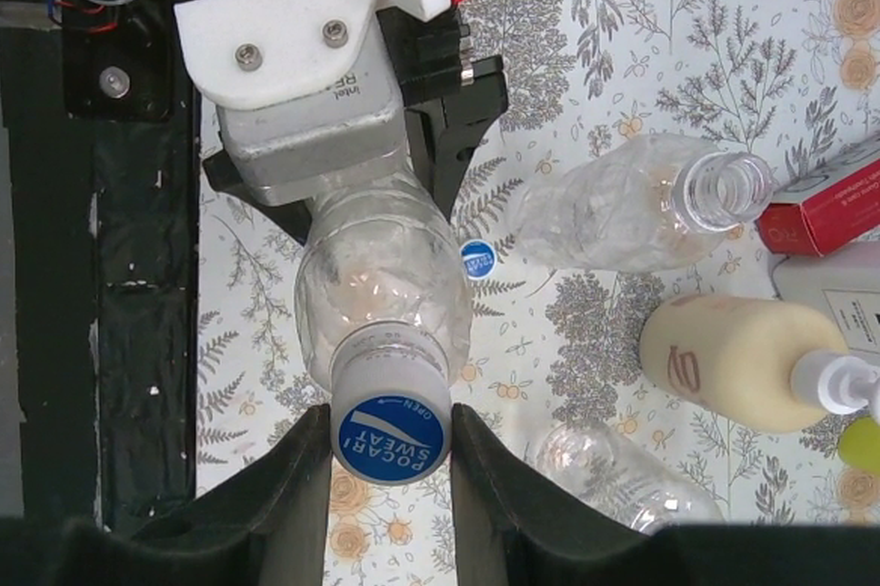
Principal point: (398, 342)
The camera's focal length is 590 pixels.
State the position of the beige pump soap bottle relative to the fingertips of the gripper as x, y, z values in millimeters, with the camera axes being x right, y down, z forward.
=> [200, -8, 171]
